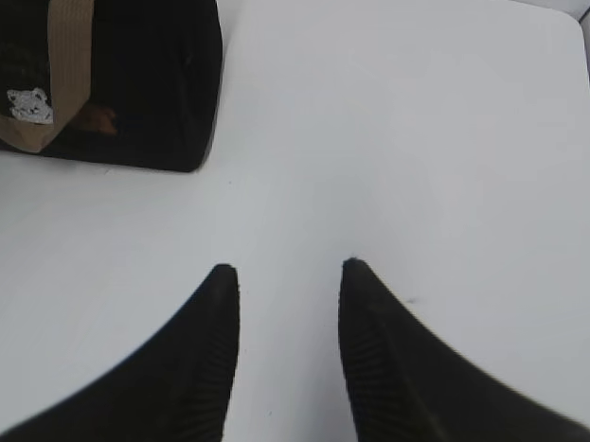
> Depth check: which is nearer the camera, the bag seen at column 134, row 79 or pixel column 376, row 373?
Pixel column 376, row 373
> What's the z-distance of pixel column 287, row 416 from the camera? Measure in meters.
0.36 m
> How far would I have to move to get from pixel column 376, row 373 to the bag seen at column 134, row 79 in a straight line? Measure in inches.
12 in
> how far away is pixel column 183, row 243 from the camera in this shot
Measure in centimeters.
40 cm
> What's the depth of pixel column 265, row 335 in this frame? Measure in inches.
15 in
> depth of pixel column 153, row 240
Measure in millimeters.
404 mm
